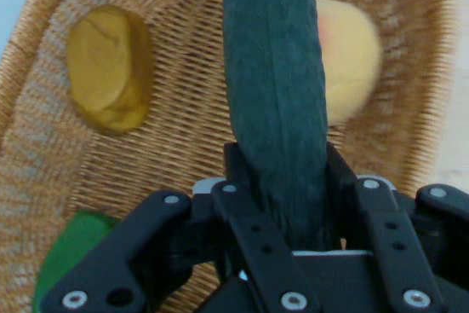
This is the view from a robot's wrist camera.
**How much distance lies between the oval wicker basket @ (27,37) and the dark green cucumber @ (273,72), point to point, in cm?**
~21.9cm.

**Need to know how long the yellow-brown fruit @ (110,67) is before moving on. Give it in cm.**
~8.5cm.

**Estimate how far the green vegetable @ (73,251) lies from the yellow-brown fruit @ (110,67) in the physical scene. Give it in cm.**
~11.5cm.

